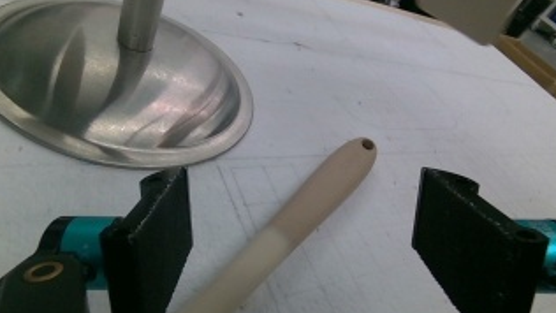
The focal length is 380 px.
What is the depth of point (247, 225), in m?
0.173
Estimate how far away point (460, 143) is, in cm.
32.4
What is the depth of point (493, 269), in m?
0.075
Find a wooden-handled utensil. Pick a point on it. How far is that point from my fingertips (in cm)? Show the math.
Where the fingertips would meet: pixel (302, 198), depth ≈ 11.2 cm
Wooden-handled utensil: pixel (282, 234), depth ≈ 16.0 cm
Forward = object depth − fingertip depth = 16.0 − 11.2 = 4.8 cm
Right of the fingertips ≈ -0.4 cm
Down from the fingertips ≈ 1.8 cm
Straight-line distance = √(forward² + right² + down²) = √(4.8² + (-0.4)² + 1.8²) = 5.1 cm
